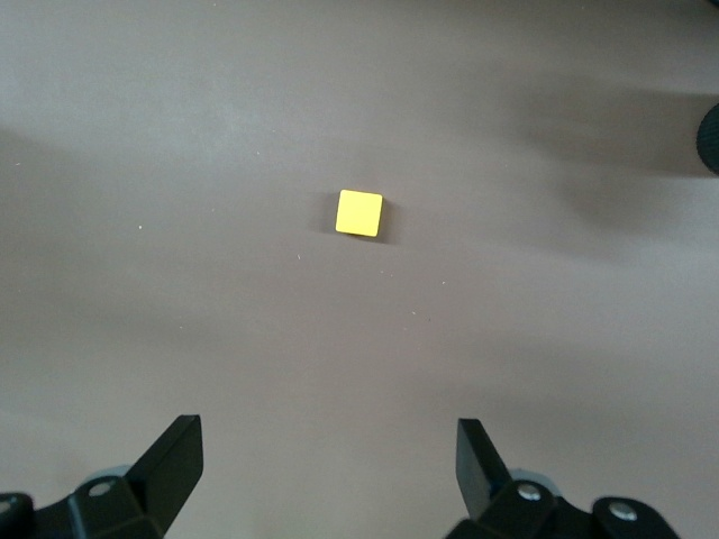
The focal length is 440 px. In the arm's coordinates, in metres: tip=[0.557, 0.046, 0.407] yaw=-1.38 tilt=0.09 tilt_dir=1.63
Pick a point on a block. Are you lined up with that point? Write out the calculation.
Block: at (361, 208)
Going straight down, the gripper lands at: (377, 283)
Gap right in the picture ≈ -0.016 m
Gap up in the picture ≈ 0.096 m
Picture right, in the arm's axes = (cos(yaw), sin(yaw)) = (cos(-1.38), sin(-1.38)) = (0.190, -0.982)
Picture up, in the arm's axes = (-sin(yaw), cos(yaw)) = (0.982, 0.190)
Move = gap right × picture right + gap up × picture up = -0.016 × (0.190, -0.982) + 0.096 × (0.982, 0.190) = (0.091, 0.034) m
New position = tip + move = (0.557, 0.046) + (0.091, 0.034) = (0.648, 0.080) m
Distance to move = √(0.091² + 0.034²) = 0.097 m
Lined up (within 0.02 m)? 0.097 ≥ 0.02, so no
